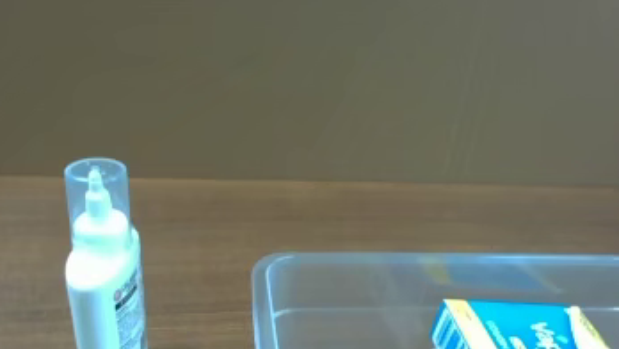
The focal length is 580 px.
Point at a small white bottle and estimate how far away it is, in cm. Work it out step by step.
Pixel: (104, 262)
Endpoints: (68, 288), (141, 283)
Apparent size = sqrt((141 - 68)^2 + (288 - 283)^2) = 73 px
True size: about 3.7 cm
Depth = focal length * true size / apparent size = 580 * 3.7 / 73 = 29.4 cm
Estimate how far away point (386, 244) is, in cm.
52.2
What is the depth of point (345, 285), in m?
0.305
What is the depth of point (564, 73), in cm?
59.1
